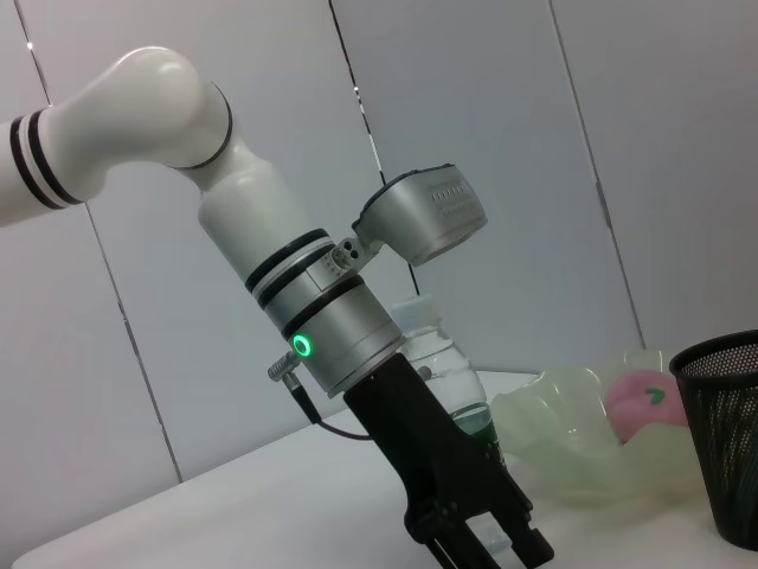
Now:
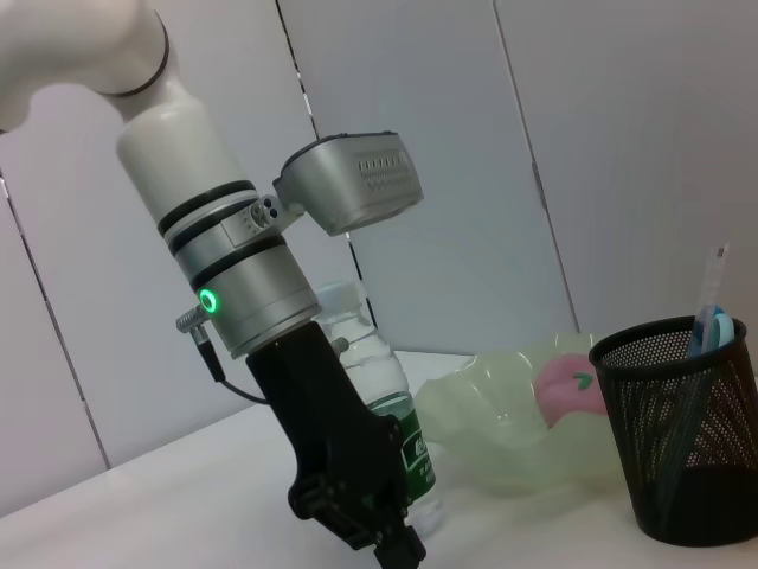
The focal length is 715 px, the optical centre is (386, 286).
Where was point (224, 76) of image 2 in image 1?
[289, 105]
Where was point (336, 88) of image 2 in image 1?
[397, 114]
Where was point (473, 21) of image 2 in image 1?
[535, 47]
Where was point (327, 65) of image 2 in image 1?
[388, 92]
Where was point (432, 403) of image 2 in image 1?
[505, 417]
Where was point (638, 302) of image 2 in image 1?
[707, 318]
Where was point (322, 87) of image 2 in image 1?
[383, 113]
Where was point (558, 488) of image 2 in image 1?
[635, 499]
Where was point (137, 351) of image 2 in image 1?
[209, 368]
